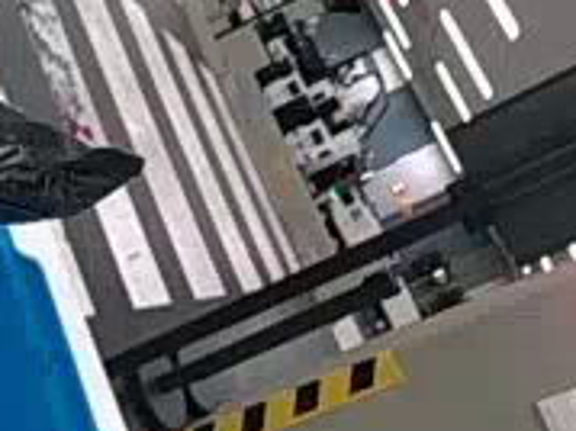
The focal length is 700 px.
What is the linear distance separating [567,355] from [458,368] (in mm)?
303

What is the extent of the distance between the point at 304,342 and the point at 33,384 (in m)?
4.999

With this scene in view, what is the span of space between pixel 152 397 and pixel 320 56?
217.20 inches

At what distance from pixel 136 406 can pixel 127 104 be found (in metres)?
1.794

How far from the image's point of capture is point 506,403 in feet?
7.087

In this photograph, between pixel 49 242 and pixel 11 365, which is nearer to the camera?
pixel 11 365

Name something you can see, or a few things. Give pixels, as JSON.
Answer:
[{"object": "held packet", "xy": [65, 172]}]

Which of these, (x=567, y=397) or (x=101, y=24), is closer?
(x=567, y=397)

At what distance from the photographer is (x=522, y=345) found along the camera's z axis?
7.089 ft

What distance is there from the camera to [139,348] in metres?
1.593

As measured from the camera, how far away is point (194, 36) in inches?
262.53

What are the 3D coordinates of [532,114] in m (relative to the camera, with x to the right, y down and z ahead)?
(0.519, -0.222, 1.567)

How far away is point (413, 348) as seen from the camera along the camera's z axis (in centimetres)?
221.6

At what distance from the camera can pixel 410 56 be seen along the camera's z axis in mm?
7221

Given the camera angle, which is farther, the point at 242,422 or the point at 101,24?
the point at 101,24

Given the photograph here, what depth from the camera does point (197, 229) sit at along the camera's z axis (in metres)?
3.830

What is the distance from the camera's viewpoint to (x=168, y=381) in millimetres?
2382

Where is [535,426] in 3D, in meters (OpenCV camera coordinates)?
(0.696, 0.599, 2.142)
